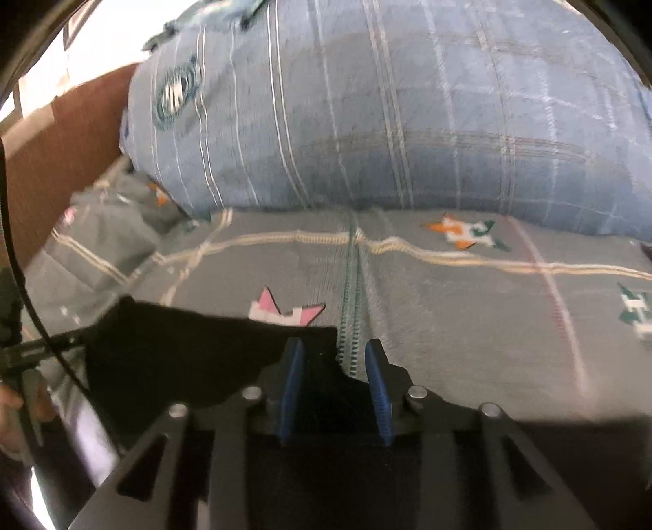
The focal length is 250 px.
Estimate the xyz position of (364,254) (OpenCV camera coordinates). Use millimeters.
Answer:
(32, -25, 241)

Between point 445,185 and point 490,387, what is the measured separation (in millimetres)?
261

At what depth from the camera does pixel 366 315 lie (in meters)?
0.191

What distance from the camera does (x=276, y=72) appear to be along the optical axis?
264 millimetres

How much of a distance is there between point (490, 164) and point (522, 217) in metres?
0.092

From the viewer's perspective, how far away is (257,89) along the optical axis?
0.283m

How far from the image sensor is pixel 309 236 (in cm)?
29.3

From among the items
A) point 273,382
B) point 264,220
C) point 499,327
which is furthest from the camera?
point 264,220

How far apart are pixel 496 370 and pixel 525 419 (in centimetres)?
4.3

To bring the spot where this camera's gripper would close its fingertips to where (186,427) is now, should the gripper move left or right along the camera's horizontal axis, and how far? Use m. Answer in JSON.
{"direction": "left", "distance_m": 0.045}

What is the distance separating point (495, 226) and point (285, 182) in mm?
298

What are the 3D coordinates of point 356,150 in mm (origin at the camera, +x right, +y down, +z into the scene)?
(33, -171, 300)

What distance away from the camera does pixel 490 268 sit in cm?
20.5

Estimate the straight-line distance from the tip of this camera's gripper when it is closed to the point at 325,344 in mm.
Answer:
47

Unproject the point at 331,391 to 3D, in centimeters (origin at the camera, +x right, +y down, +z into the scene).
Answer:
(0.0, 6.8, 14.5)

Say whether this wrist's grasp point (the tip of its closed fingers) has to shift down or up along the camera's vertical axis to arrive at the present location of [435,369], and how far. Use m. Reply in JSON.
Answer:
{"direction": "down", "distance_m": 0.022}

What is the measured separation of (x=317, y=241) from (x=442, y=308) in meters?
0.158

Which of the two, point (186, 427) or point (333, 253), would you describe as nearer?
point (186, 427)

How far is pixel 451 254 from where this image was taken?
9.04 inches

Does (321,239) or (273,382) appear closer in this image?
(273,382)

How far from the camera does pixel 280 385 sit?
3.29 inches

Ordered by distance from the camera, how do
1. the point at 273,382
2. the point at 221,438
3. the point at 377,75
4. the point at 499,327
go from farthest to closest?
the point at 377,75, the point at 499,327, the point at 273,382, the point at 221,438

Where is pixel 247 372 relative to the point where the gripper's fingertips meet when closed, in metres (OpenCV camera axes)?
(-0.060, 0.028, 0.033)

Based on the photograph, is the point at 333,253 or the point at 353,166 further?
the point at 353,166

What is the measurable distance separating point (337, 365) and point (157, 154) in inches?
20.53

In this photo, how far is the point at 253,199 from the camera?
14.87 inches

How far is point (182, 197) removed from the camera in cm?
40.7
